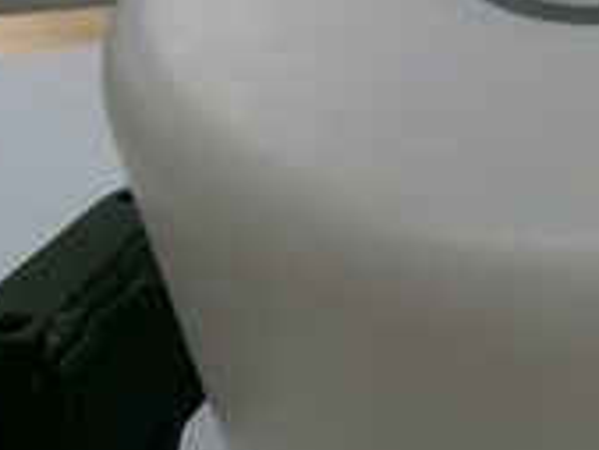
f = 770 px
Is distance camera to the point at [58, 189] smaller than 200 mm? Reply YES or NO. NO
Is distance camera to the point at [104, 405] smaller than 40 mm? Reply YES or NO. NO
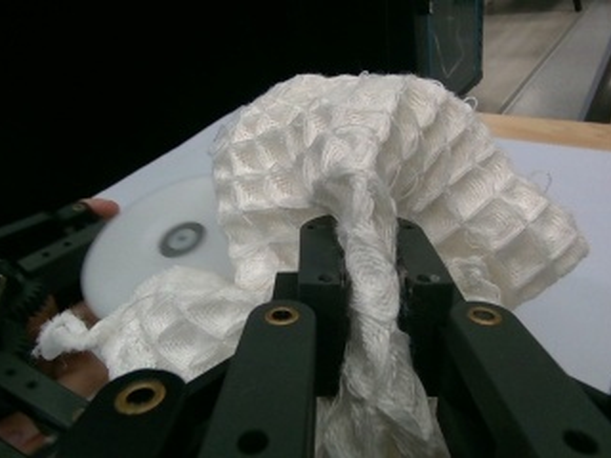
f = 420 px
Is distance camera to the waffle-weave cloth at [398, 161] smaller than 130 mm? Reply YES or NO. YES
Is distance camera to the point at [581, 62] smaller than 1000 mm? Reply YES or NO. NO
